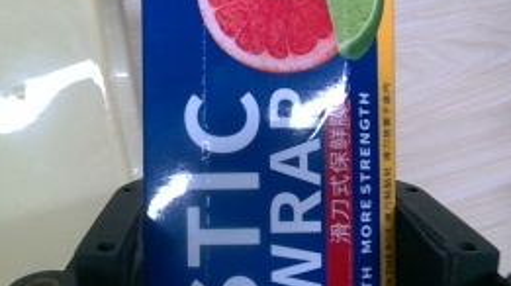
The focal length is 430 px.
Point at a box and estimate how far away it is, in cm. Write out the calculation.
Location: (259, 202)
Opposite edges: (145, 182), (393, 181)
Size in the image = sqrt((393 - 145)**2 + (182 - 181)**2) = 248 px
Real size ~ 4.9 cm
Distance from the camera = focal length * real size / size in the image = 430 * 4.9 / 248 = 8.5 cm
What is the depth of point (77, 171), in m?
0.34
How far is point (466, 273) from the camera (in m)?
0.07
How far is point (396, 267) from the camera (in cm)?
8.5
